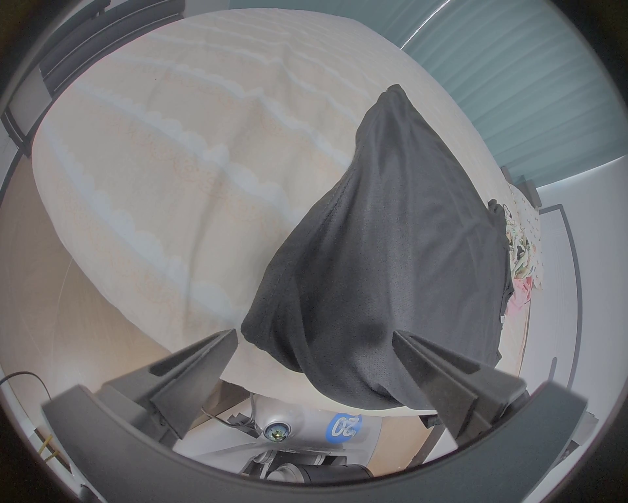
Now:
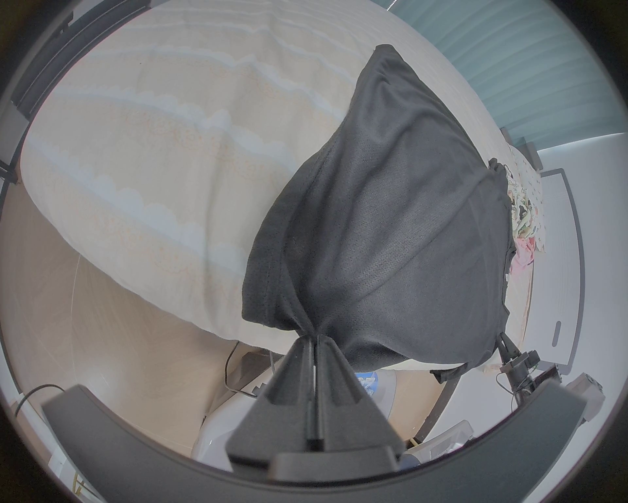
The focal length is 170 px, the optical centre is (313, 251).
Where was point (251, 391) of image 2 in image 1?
[227, 419]
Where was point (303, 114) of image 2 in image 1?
[303, 155]
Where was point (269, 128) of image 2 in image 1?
[266, 168]
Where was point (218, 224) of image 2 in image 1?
[203, 262]
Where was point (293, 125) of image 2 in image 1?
[291, 166]
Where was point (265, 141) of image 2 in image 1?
[261, 181]
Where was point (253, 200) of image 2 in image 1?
[241, 242]
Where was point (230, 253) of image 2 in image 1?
[211, 293]
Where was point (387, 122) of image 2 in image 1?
[387, 168]
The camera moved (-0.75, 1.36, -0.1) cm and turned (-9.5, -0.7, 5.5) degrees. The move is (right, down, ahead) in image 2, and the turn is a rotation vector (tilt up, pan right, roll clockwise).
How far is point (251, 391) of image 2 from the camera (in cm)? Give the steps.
In image 1: (227, 419)
Lens distortion: too large to triangulate
Estimated depth ~ 26.5 cm
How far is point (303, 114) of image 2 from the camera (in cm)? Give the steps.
In image 1: (303, 155)
Lens distortion: too large to triangulate
Estimated depth ~ 11.5 cm
